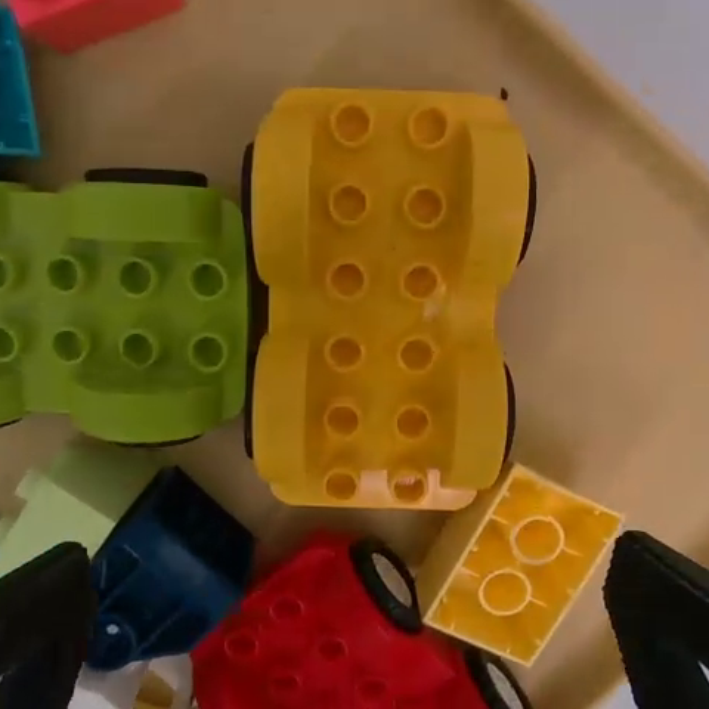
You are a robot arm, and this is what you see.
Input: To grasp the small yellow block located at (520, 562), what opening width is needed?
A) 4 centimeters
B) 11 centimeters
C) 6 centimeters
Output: A
